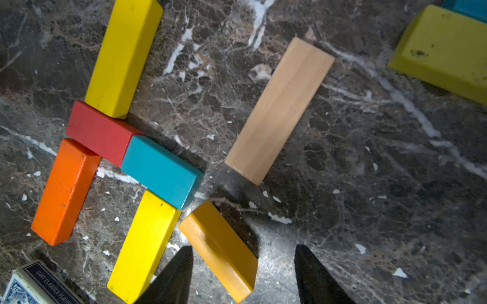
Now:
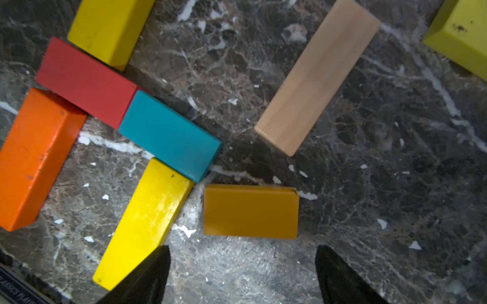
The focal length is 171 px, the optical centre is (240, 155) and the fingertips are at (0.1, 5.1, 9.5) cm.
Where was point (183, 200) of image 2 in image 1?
[172, 223]
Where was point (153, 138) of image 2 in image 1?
[146, 174]
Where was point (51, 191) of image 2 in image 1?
[80, 214]
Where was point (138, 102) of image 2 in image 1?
[133, 145]
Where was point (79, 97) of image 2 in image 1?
[93, 144]
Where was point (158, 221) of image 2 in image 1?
[153, 241]
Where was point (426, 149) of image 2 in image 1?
[403, 173]
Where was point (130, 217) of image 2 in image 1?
[131, 238]
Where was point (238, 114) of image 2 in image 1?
[216, 147]
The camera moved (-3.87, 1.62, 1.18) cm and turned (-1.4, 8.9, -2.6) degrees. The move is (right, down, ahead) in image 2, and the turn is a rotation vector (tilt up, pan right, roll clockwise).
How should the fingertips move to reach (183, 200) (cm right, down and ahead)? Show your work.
Same point in image 1: (172, 223)
Lens distortion: small
With the camera's turn undone = (172, 223) rotated by (1.4, -8.9, 2.6) degrees = (137, 219)
Disparity in x = 137 - 183 = -46 px
Pixels from centre = 137 - 240 = -103 px
Depth = (focal length * move right - pixels from centre * move ahead) / disparity = (171 * (-3.87) - (-103) * 1.18) / (-46) = (-661.77 - (-121.54)) / (-46) = -540.23 / (-46) = 11.7 cm
Right of the camera: about -3.9 cm
Down from the camera: about 2.8 cm
Offset = (right, down, depth) - fingertips = (-3.9, 2.8, 11.7) - (0.1, 5.1, 9.5) = (-4.0, -2.3, 2.2) cm
Between the fingers? no
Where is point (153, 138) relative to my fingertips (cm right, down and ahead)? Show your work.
Same point in image 1: (146, 174)
Lens distortion: small
With the camera's turn undone = (146, 174) rotated by (1.4, -8.9, 2.6) degrees = (107, 166)
Disparity in x = 107 - 153 = -46 px
Pixels from centre = 107 - 240 = -133 px
Depth = (focal length * move right - pixels from centre * move ahead) / disparity = (171 * (-3.87) - (-133) * 1.18) / (-46) = (-661.77 - (-156.94)) / (-46) = -504.83 / (-46) = 11.0 cm
Right of the camera = (x - centre x) * depth / focal length = (153 - 240) * 11.0 / 171 = -5.6 cm
Down from the camera = (y - centre y) * depth / focal length = (138 - 155) * 11.0 / 171 = -1.1 cm
Offset = (right, down, depth) - fingertips = (-5.6, -1.1, 11.0) - (0.1, 5.1, 9.5) = (-5.7, -6.2, 1.5) cm
Between the fingers? no
